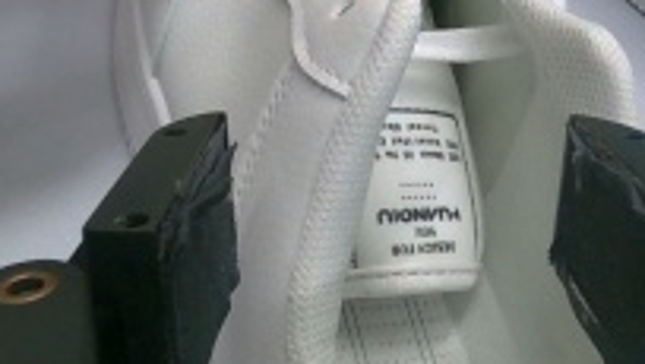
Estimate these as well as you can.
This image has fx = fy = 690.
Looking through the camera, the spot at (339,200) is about 4.4 in away.
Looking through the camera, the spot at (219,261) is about 4.4 in away.
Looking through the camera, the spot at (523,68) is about 6.4 in away.
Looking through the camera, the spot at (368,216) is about 6.2 in away.
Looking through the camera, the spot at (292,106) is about 4.8 in away.
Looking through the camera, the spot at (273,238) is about 4.6 in away.
